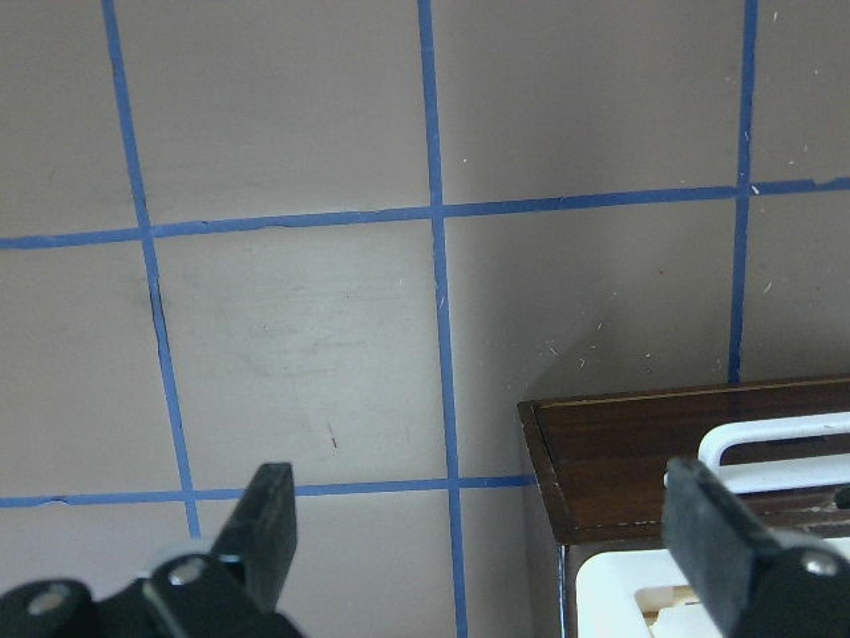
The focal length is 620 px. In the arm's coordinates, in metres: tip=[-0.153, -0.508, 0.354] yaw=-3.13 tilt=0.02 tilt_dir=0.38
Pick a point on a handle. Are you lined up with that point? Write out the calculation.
Handle: at (818, 471)
Spot straight below the gripper: (466, 273)
Gap right in the picture ≈ 0.209 m
Gap up in the picture ≈ -0.098 m
Picture right, in the arm's axes = (cos(yaw), sin(yaw)) = (cos(-3.13), sin(-3.13)) = (-1.000, -0.012)
Picture up, in the arm's axes = (-sin(yaw), cos(yaw)) = (0.012, -1.000)
Move = gap right × picture right + gap up × picture up = 0.209 × (-1.000, -0.012) + (-0.098) × (0.012, -1.000) = (-0.210, 0.095) m
Target = tip + move = (-0.153, -0.508) + (-0.210, 0.095) = (-0.363, -0.413) m
Length of the move = √((-0.210)² + 0.095²) = 0.230 m
Lined up (within 0.02 m)? 0.230 ≥ 0.02, so no
